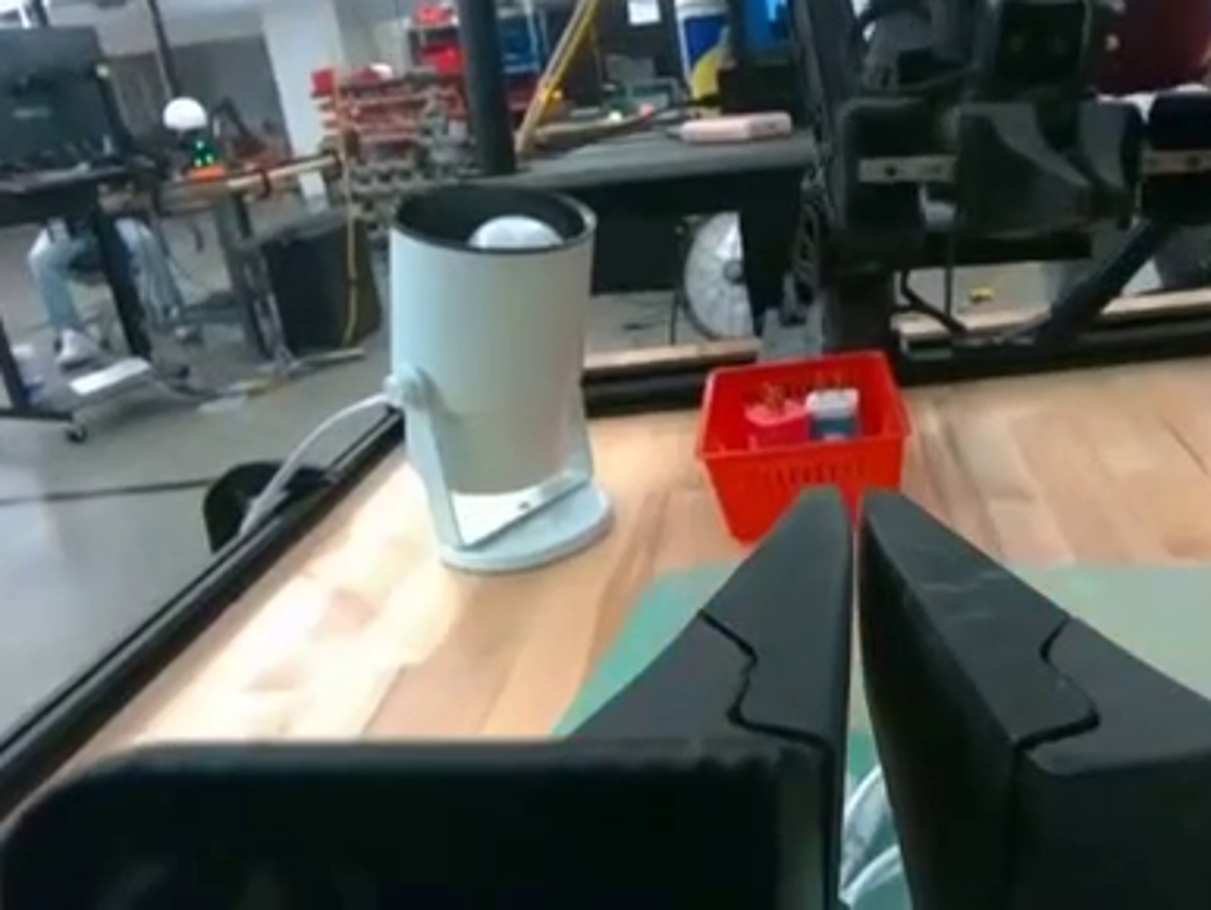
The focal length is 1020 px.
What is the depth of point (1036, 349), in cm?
58.5
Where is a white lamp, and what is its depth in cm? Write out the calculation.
Pixel: (490, 381)
Opposite edges: (431, 524), (576, 203)
Span in the image = √((576 − 431)² + (524 − 203)²) = 352 px
Actual span ≈ 17.1 cm
Distance from the camera = focal length × actual span / span in the image = 1020 × 17.1 / 352 = 49.6 cm
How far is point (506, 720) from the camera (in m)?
0.35
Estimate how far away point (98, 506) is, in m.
2.37
